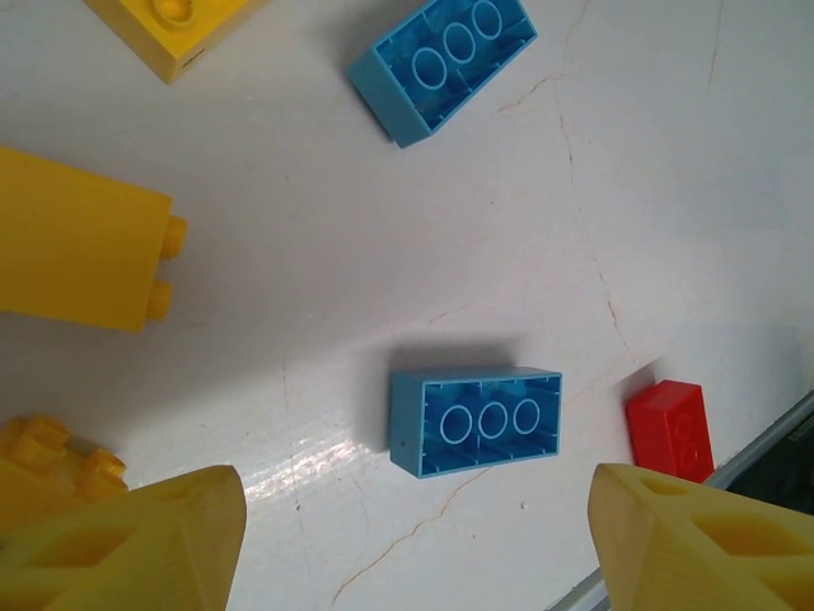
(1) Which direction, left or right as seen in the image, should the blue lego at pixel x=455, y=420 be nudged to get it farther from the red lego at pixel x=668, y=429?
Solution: Left
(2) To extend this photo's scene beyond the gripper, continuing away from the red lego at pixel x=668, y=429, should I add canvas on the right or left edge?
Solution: Left
